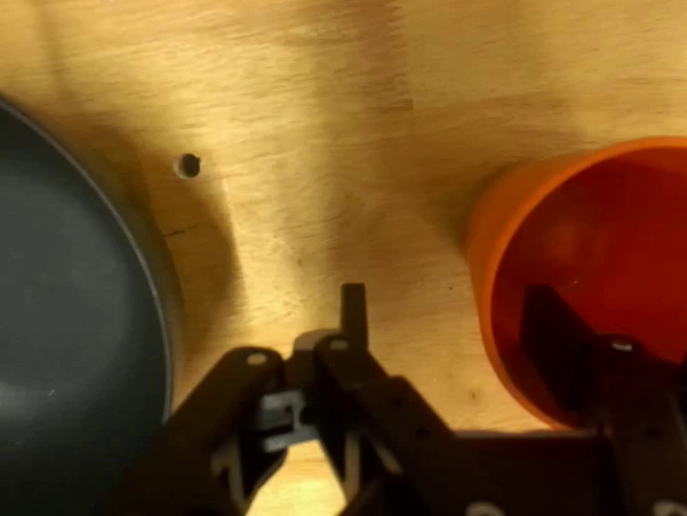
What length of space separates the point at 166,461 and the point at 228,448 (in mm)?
10

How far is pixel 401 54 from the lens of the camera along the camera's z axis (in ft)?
0.64

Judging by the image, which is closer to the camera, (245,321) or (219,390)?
(219,390)

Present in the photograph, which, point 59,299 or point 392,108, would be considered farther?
point 59,299

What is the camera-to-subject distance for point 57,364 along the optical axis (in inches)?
9.08

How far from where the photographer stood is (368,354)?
121 mm

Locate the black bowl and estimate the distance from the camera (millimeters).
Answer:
(16, 271), 221 millimeters

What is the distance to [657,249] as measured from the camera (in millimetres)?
172

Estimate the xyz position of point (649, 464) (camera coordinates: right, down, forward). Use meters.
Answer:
(0.045, 0.030, 0.076)

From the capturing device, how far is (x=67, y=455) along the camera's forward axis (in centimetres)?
22.3

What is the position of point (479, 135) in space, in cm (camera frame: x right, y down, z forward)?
(5.2, -4.7, 20.2)

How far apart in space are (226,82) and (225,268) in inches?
2.89

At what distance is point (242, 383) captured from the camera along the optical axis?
0.11 m

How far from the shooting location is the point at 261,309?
0.22m

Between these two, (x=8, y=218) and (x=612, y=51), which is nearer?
(x=612, y=51)

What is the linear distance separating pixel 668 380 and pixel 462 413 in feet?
0.40

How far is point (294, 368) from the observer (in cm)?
12.2

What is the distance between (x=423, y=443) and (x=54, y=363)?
0.664ft
